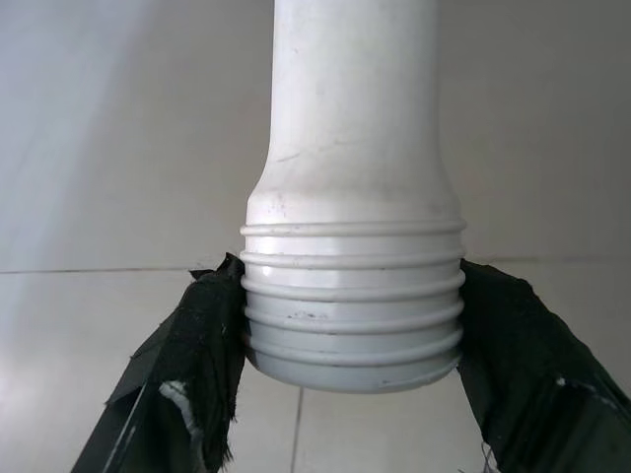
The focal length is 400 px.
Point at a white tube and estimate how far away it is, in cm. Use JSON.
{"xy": [351, 255], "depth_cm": 7.0}
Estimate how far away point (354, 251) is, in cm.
7.1
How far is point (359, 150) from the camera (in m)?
0.075
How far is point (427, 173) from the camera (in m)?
0.076
